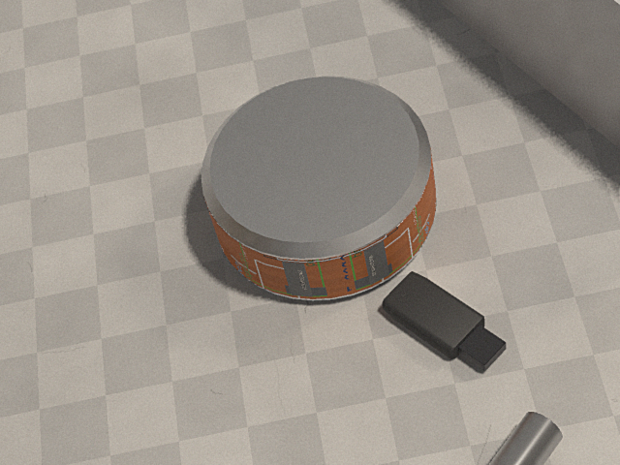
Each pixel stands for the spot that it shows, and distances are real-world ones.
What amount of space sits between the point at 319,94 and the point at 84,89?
120mm

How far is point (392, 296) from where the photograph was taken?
0.501 meters

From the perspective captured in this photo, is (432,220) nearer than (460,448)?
No

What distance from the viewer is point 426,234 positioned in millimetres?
516

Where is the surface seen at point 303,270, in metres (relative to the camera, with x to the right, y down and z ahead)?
(-0.002, 0.014, 0.494)

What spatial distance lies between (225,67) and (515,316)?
0.174m

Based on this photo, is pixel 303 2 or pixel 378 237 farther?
pixel 303 2

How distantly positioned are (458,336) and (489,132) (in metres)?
0.099

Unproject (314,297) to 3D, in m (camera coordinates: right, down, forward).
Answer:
(0.002, 0.024, 0.508)

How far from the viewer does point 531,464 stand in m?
0.451

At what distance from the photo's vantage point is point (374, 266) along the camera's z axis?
500mm

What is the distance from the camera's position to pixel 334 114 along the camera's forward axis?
1.704 feet

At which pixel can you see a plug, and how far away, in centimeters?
[443,321], 49.2 centimeters

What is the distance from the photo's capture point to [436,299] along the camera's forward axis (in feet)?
1.633

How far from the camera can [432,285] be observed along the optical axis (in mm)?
502

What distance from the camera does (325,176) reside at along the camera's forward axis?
50.3cm

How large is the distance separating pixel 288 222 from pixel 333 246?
19 millimetres

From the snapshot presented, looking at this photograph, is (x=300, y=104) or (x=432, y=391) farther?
(x=300, y=104)
